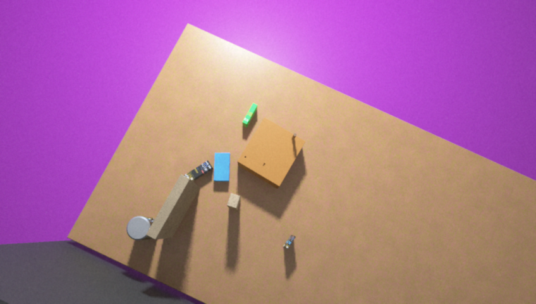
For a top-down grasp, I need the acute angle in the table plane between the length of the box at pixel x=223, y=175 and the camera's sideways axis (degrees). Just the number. 89
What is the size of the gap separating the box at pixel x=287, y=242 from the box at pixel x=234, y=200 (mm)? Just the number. 182
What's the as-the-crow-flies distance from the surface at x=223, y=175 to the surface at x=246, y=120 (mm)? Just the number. 192
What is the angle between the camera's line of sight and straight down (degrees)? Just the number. 12
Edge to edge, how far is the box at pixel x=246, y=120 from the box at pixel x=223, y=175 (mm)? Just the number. 106
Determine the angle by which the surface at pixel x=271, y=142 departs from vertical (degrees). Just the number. 90
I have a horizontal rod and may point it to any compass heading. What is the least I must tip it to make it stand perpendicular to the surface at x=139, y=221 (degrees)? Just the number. 90
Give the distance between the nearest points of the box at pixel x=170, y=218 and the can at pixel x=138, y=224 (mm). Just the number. 18
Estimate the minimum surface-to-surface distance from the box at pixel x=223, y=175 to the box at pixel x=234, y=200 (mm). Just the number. 49
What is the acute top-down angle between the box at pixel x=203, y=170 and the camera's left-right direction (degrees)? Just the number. 34
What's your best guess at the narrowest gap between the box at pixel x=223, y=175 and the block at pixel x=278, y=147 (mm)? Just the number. 26
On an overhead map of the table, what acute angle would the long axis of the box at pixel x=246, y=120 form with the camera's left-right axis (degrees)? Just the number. 62
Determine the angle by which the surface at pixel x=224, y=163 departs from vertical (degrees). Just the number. 90
